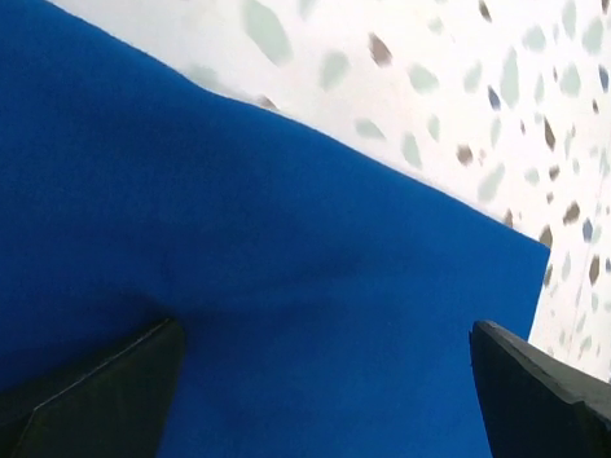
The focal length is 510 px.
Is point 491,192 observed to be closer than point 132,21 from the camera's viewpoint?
No

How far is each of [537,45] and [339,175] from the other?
14.7cm

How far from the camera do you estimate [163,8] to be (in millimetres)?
142

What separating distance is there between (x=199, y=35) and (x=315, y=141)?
1.77 inches

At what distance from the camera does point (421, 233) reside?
7.58 inches

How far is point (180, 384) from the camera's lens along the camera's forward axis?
14.8 cm

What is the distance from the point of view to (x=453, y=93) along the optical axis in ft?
0.70

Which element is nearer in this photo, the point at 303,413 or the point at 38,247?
the point at 38,247

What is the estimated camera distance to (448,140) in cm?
21.5

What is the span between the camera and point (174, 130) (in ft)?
0.45

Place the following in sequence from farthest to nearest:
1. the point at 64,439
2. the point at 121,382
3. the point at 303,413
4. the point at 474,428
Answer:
the point at 474,428
the point at 303,413
the point at 121,382
the point at 64,439

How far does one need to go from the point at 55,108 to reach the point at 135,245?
0.04 metres

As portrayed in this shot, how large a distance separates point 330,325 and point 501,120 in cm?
13.5

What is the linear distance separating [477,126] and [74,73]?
0.17 meters

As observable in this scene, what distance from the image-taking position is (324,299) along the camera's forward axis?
170mm

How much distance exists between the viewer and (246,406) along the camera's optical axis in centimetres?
15.9

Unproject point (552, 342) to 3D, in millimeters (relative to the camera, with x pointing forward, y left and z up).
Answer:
(298, -153, -70)

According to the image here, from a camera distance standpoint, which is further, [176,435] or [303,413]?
[303,413]

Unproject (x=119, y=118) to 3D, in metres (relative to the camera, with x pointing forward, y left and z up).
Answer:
(0.131, 0.046, 0.027)

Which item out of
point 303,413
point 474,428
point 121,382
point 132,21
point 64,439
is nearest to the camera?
point 64,439

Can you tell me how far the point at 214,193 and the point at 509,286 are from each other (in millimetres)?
158

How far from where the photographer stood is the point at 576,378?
9.2 centimetres

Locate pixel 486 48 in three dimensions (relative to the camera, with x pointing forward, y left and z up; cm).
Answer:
(22.0, -8.0, 8.0)
